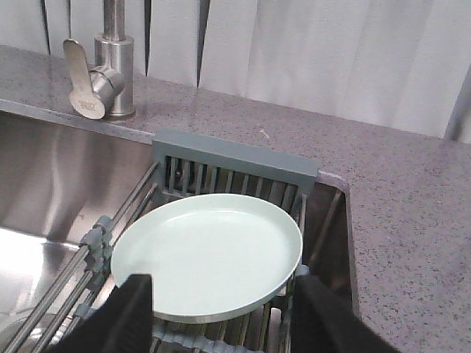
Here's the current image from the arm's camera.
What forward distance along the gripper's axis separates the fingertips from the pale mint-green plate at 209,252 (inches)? 11.4 in
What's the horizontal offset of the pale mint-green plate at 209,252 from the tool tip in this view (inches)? left by 0.5 in
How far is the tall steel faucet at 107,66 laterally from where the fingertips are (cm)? left by 13.1 cm
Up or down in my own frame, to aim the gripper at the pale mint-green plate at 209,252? down
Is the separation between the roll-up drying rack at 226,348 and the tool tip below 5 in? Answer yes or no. no
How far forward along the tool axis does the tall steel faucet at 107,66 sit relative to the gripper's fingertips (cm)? 42.1 cm
